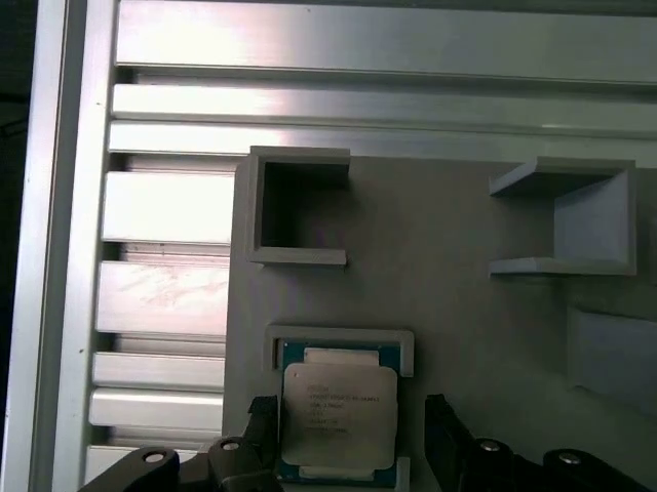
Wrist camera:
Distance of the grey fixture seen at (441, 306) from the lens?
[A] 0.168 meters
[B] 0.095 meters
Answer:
[A] 0.168 meters
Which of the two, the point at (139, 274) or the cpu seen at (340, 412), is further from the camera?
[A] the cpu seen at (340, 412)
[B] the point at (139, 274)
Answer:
[B] the point at (139, 274)
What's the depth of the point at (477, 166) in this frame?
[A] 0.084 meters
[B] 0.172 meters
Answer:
[B] 0.172 meters
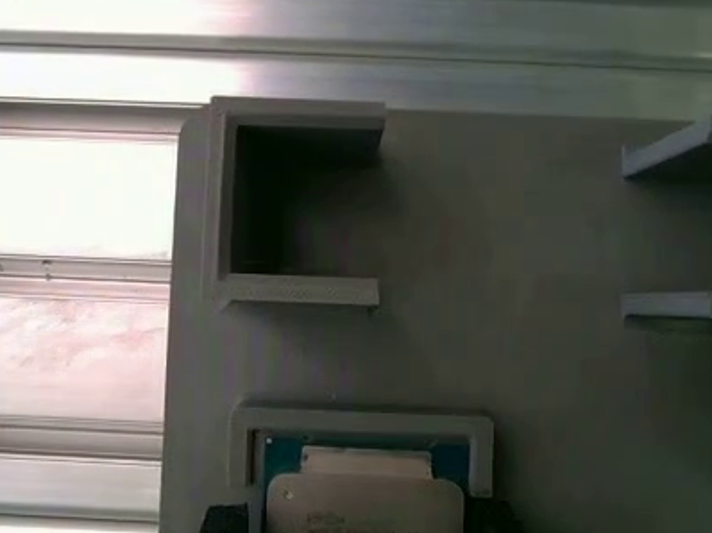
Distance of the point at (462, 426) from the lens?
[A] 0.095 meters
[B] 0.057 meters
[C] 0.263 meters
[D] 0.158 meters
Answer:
[D] 0.158 meters
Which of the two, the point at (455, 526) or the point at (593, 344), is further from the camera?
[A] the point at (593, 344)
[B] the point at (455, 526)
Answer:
[A] the point at (593, 344)
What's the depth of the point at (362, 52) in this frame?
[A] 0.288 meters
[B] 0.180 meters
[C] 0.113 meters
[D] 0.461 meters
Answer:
[B] 0.180 meters
